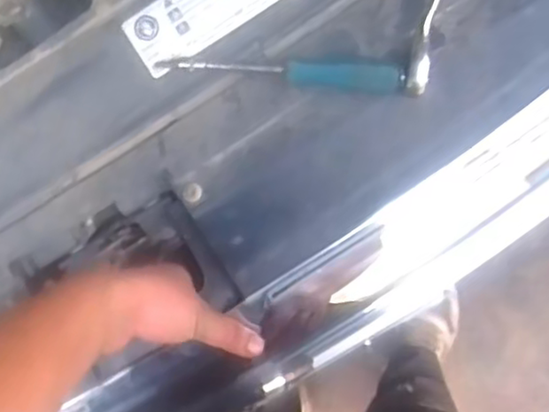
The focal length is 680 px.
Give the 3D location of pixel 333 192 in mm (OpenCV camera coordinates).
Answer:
(43, -10, 500)

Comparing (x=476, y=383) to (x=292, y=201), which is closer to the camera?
(x=292, y=201)

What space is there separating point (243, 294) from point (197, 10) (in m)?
0.211

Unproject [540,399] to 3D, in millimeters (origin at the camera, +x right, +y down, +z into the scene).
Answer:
(501, 363, 1278)

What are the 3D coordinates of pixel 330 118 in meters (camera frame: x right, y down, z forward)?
(0.041, -0.063, 0.492)

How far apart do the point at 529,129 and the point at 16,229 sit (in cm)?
52.9

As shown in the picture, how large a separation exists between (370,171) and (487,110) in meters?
0.097

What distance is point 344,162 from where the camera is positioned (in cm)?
49.9

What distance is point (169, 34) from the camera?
47.5cm

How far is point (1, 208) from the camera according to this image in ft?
1.646

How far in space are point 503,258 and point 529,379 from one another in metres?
0.246

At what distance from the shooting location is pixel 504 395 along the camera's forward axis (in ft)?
4.178

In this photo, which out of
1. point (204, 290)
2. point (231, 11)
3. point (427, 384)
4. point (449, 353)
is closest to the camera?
point (231, 11)

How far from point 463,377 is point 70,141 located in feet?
3.234

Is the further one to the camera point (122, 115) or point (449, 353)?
point (449, 353)

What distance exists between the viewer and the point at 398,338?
4.041 ft

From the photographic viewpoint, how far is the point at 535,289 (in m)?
1.245

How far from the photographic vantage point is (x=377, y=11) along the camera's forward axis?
485 millimetres

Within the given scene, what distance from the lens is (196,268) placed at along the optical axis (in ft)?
1.768

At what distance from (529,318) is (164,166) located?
96.7 cm

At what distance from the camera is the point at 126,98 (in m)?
0.484

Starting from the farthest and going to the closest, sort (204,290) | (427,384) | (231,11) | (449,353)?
(449,353) > (427,384) > (204,290) > (231,11)

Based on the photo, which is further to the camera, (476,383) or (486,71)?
(476,383)
